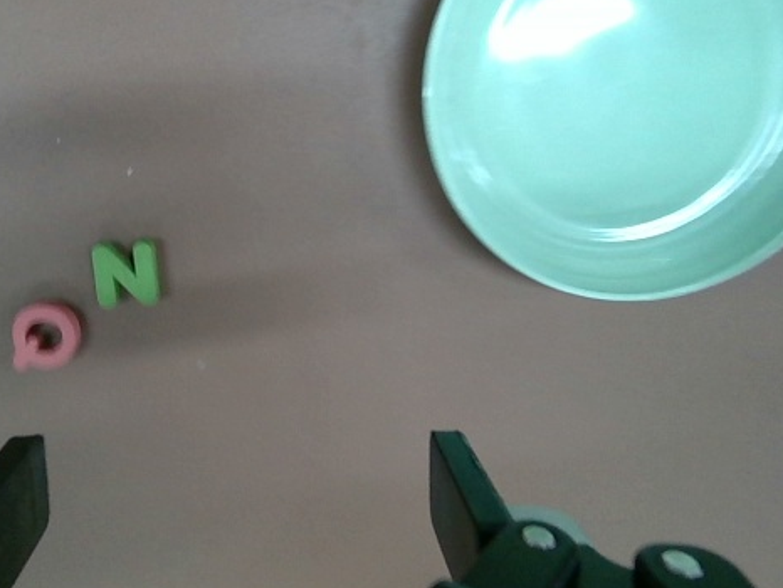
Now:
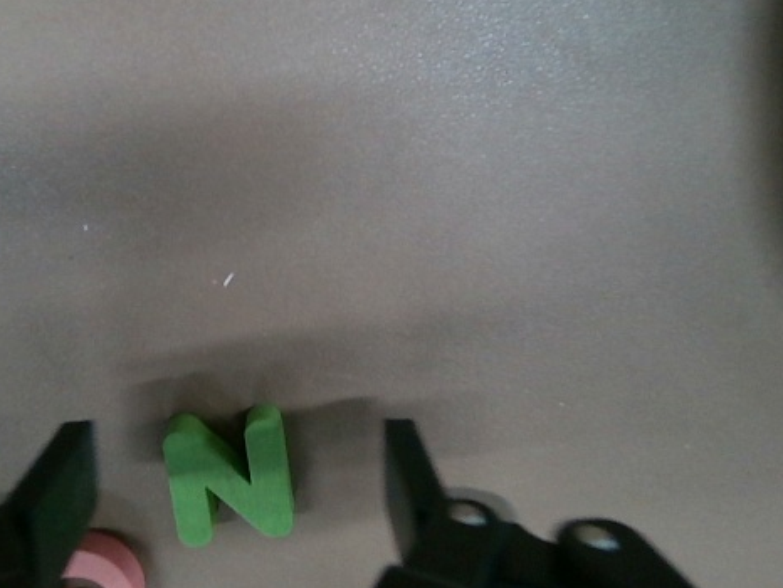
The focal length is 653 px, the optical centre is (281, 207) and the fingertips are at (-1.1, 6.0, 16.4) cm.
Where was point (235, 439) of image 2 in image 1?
[129, 254]
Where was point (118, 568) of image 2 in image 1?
[65, 317]
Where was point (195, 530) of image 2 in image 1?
[107, 298]
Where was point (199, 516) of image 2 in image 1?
[109, 292]
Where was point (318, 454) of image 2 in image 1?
[176, 266]
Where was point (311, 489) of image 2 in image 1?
[171, 283]
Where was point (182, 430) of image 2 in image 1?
[102, 248]
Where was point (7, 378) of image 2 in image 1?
[13, 217]
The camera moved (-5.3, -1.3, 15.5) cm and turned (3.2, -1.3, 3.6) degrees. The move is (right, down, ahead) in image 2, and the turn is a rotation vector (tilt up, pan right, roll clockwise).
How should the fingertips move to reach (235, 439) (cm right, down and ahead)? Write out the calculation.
Same point in image 1: (129, 254)
Lens distortion: small
With the camera's turn undone = (129, 254) rotated by (-3.2, 1.3, -3.6) degrees = (148, 300)
Shift in y = 300 - 439 = -139 px
Pixels from centre = 300 - 207 = 93 px
Depth = (focal length × move down - pixels from centre × move ahead) / shift = (653 × (-1.3) - 93 × 15.5) / (-139) = (-848.9 - 1441.5) / (-139) = -2290.4 / (-139) = 16.5 cm
Right of the camera = (x - centre x) × depth / focal length = (235 - 281) × 16.5 / 653 = -1.2 cm
Down from the camera = (y - centre y) × depth / focal length = (439 - 207) × 16.5 / 653 = 5.9 cm
From the fingertips = (right, down, depth) - fingertips = (-1.2, 5.9, 16.5) - (-1.1, 6.0, 16.4) = (-0.1, -0.1, 0.1) cm
Between the fingers? yes
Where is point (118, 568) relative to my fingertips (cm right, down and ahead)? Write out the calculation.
Same point in image 1: (65, 317)
Lens distortion: small
With the camera's turn undone = (65, 317) rotated by (-3.2, 1.3, -3.6) degrees = (87, 367)
Shift in y = 367 - 568 = -201 px
Pixels from centre = 367 - 207 = 160 px
Depth = (focal length × move down - pixels from centre × move ahead) / shift = (653 × (-1.3) - 160 × 15.5) / (-201) = (-848.9 - 2480) / (-201) = -3328.9 / (-201) = 16.6 cm
Right of the camera = (x - centre x) × depth / focal length = (118 - 281) × 16.6 / 653 = -4.1 cm
Down from the camera = (y - centre y) × depth / focal length = (568 - 207) × 16.6 / 653 = 9.2 cm
From the fingertips = (right, down, depth) - fingertips = (-4.1, 9.2, 16.6) - (-1.1, 6.0, 16.4) = (-3.0, 3.2, 0.2) cm
Between the fingers? no
